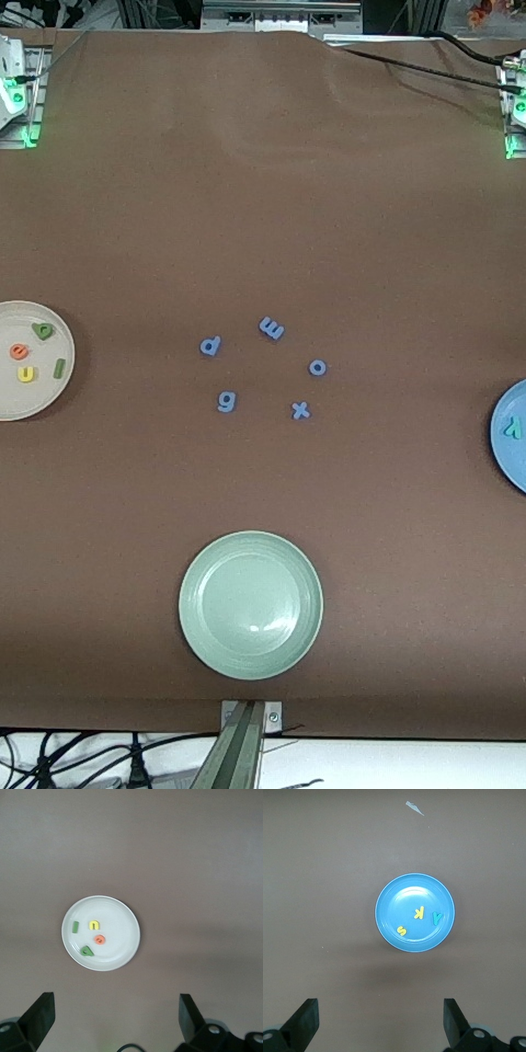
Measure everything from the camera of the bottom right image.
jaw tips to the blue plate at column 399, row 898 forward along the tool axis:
15.2 inches
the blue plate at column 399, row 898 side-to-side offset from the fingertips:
0.8 inches right
